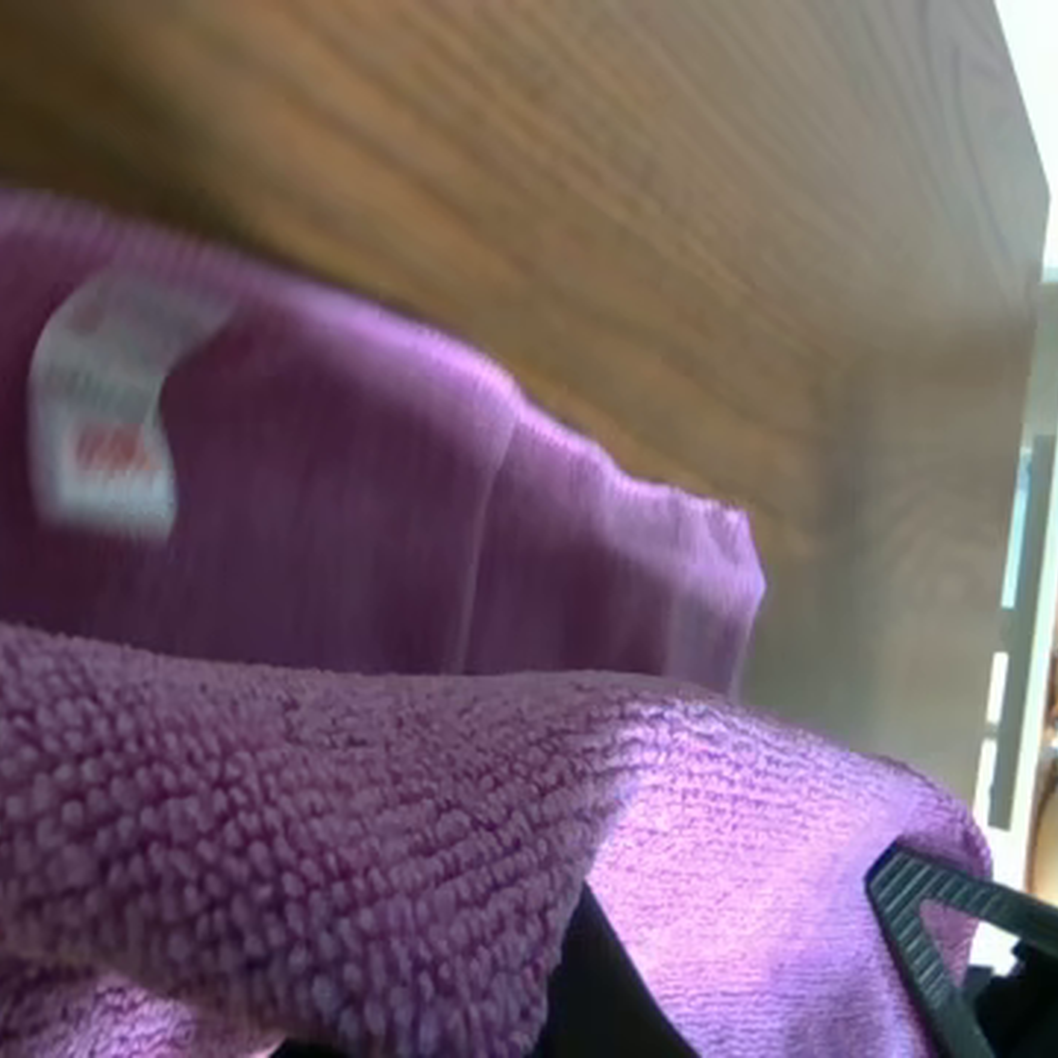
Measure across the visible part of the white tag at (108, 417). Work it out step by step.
Real span: about 3.5 cm
Edge pixels: (80, 525), (145, 281)
Span in the image = sqrt((145 - 80)^2 + (525 - 281)^2) = 253 px
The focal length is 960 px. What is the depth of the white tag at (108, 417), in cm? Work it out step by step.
Depth = focal length * real span / span in the image = 960 * 3.5 / 253 = 13.3 cm
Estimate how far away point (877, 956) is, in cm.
24.8
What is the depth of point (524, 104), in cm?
20.4
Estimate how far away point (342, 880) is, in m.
0.060
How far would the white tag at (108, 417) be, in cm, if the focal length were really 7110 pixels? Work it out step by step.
Depth = focal length * real span / span in the image = 7110 * 3.5 / 253 = 98.4 cm
